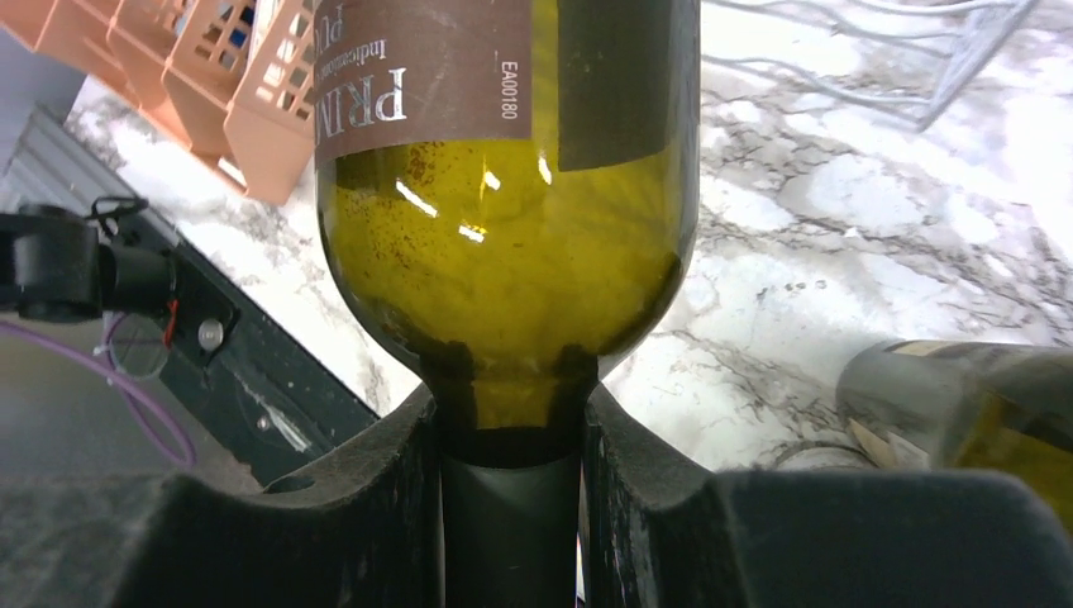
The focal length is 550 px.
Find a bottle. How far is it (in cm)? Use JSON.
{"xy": [508, 110], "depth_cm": 7.9}
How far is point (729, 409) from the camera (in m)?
0.365
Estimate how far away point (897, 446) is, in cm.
21.2
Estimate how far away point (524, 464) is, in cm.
10.3
